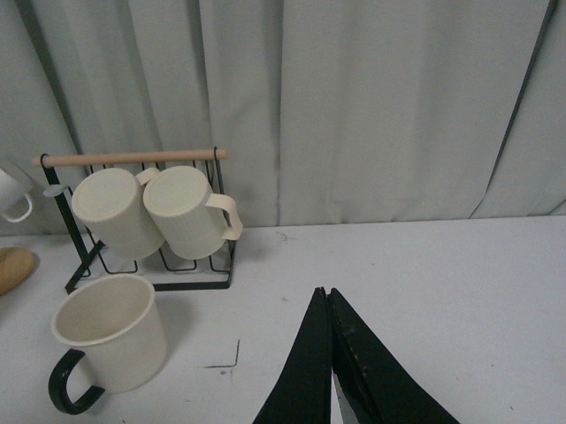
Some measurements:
**Question:** quick q: the spot at pixel 103,238 farther from cam than the spot at pixel 59,261?
**Answer:** No

**Question:** quick q: the spot at pixel 92,79 farther from cam than the spot at pixel 149,139?
**Answer:** No

**Question:** quick q: the spot at pixel 315,148 farther from cam than the spot at pixel 402,341?
**Answer:** Yes

